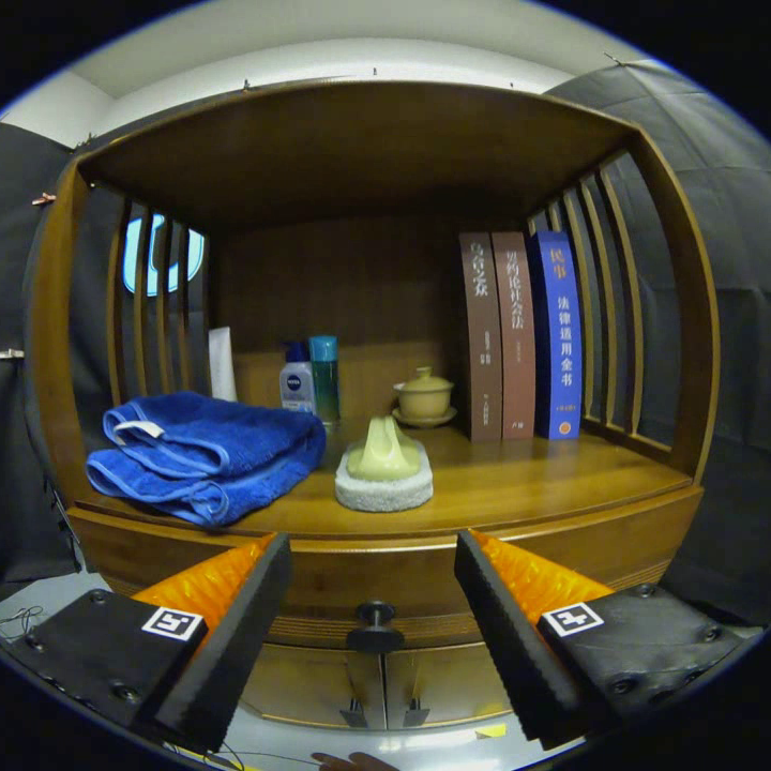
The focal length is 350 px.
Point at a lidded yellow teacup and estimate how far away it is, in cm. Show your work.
Position in the image: (424, 396)
Endpoints: (395, 396), (450, 396)
Size in the image = 450 - 395 = 55 px
Physical size: about 6.9 cm
Distance from the camera = focal length * physical size / size in the image = 350 * 6.9 / 55 = 43.9 cm
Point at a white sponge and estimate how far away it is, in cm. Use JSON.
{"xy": [382, 466], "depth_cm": 23.7}
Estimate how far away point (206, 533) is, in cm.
20.1
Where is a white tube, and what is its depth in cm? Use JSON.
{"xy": [222, 363], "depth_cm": 44.8}
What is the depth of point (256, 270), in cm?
50.8
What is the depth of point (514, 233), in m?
0.332
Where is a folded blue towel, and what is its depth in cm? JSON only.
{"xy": [203, 455], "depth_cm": 23.5}
